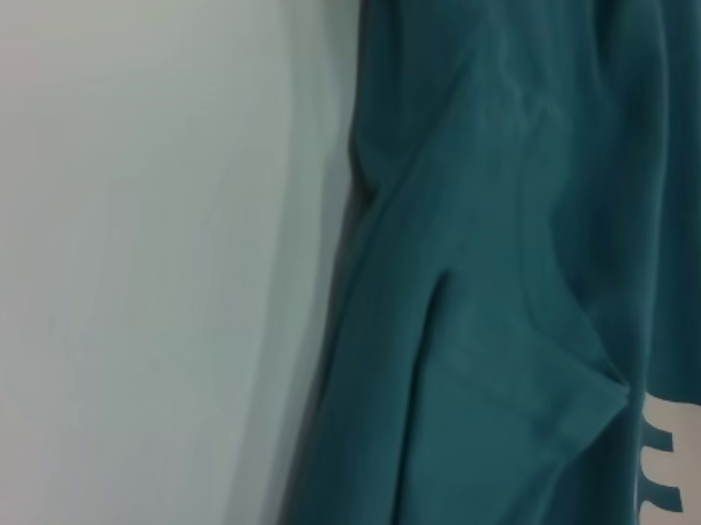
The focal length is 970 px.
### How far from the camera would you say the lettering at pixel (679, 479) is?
34.2 cm.

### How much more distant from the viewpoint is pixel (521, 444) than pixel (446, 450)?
4.1 cm.

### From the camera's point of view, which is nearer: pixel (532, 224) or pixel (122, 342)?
Pixel (122, 342).

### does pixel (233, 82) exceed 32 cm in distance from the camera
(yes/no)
No.

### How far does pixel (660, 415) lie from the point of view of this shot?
34.8 cm.

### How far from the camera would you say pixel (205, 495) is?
17.7 cm.

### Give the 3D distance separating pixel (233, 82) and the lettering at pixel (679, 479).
22.5 cm.

